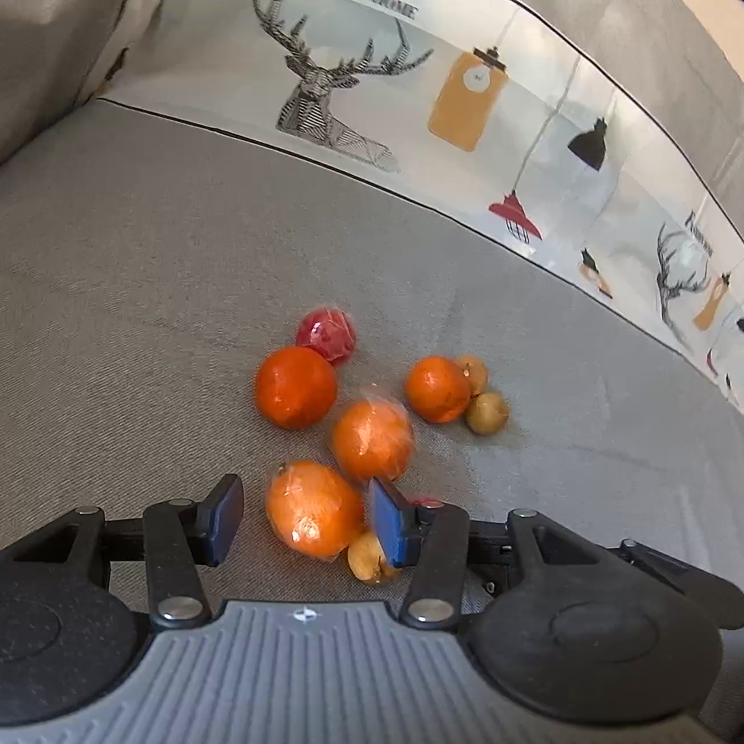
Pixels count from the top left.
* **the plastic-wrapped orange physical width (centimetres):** 4.3
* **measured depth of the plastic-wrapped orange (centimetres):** 16.2
